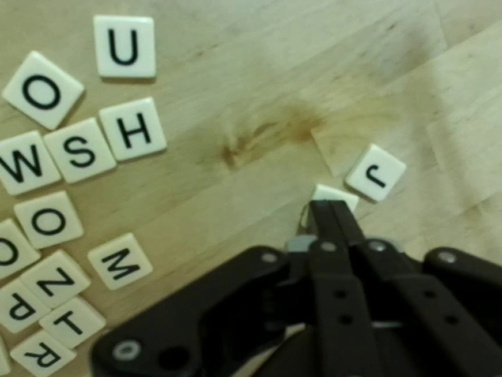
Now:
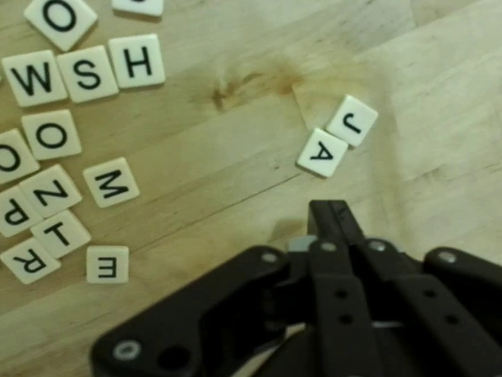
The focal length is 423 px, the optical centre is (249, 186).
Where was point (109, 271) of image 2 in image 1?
hidden
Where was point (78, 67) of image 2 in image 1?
[68, 145]
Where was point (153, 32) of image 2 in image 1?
[147, 95]
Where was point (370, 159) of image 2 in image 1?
[409, 198]
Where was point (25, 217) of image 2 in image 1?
[31, 311]
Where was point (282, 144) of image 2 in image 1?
[307, 195]
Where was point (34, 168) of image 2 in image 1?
[34, 258]
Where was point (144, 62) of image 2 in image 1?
[141, 129]
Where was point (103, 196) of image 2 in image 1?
[113, 277]
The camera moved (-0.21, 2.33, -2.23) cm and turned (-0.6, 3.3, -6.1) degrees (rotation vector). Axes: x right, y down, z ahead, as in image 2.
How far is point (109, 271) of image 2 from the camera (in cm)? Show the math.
Same point in image 1: hidden, so can't triangulate
Depth ≈ 19.9 cm
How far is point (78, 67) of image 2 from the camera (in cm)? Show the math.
Same point in image 1: (68, 145)
Lens distortion: small
With the camera's turn undone = (68, 145) rotated by (0.6, -3.3, 6.1) degrees = (44, 119)
Shift in y = 119 - 67 = 52 px
Pixels from centre = 119 - 186 = -67 px
Depth = (focal length × move down - pixels from centre × move ahead) / shift = (423 × 2.33 - (-67) × (-2.23)) / 52 = (985.59 - 149.41) / 52 = 836.18 / 52 = 16.1 cm
